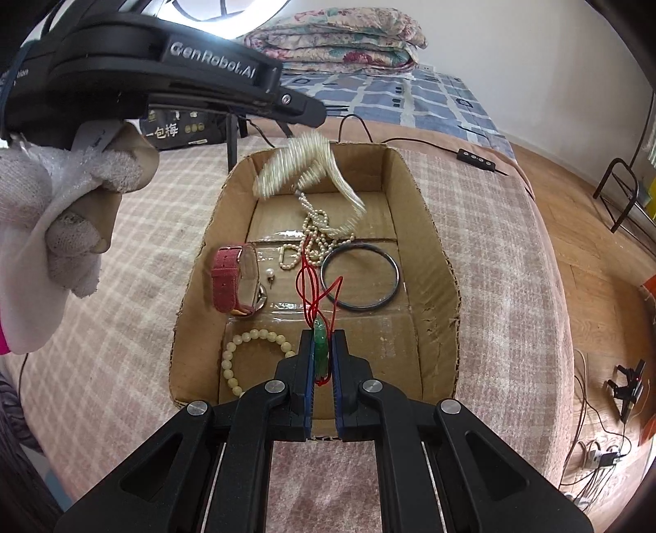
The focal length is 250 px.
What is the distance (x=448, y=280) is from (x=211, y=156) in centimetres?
41.9

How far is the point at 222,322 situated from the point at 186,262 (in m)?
0.102

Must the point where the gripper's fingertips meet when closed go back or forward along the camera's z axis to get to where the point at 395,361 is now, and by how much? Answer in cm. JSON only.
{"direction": "forward", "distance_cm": 4.2}

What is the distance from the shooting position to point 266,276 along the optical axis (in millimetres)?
223

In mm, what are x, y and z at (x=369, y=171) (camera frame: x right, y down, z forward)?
(53, -114, 265)

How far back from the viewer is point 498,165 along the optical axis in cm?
32.9

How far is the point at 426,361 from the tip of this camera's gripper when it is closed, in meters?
0.084

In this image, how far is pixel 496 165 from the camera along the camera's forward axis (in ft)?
1.074

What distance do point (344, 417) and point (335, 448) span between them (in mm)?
110

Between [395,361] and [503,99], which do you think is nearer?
[395,361]

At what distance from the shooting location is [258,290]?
207 millimetres

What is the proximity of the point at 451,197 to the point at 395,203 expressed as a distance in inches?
4.00

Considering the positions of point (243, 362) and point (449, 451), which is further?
point (243, 362)

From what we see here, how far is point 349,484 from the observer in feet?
0.421

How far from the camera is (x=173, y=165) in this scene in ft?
1.272

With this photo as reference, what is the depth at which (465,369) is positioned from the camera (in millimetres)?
166

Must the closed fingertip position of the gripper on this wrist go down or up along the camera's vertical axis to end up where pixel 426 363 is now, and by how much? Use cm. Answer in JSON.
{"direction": "down", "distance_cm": 2.8}

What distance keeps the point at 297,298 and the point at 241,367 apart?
0.239ft

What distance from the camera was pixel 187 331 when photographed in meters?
0.144

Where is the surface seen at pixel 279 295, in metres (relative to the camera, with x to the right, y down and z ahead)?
(-0.037, 0.020, 0.213)

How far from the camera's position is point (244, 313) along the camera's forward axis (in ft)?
0.622

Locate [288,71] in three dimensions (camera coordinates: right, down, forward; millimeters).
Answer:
(-141, -840, 806)

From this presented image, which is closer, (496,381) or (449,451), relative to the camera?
(449,451)

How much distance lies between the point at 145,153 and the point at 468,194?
13.38 inches

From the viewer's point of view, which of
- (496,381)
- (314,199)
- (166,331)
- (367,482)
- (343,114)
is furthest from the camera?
(343,114)

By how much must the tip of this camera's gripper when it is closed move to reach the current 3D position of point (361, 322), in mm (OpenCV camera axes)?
(29, 2, 60)

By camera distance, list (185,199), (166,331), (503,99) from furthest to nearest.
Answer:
(503,99) > (185,199) > (166,331)
